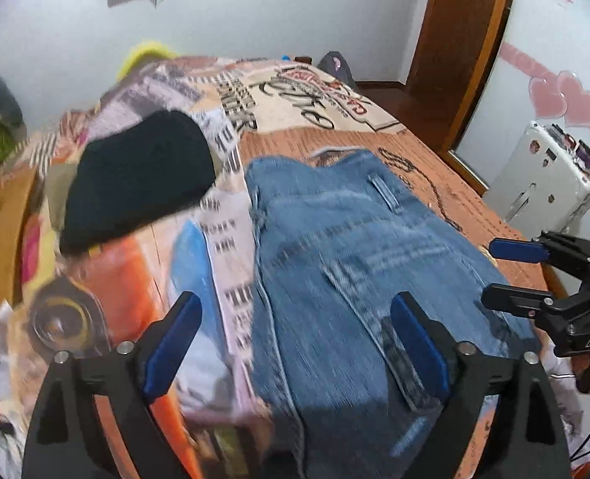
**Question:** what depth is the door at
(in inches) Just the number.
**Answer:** 46.0

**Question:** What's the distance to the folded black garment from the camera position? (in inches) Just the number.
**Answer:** 11.8

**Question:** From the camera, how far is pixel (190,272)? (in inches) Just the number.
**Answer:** 9.3

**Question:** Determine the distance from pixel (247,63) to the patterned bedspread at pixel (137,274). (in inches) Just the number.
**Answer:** 25.7

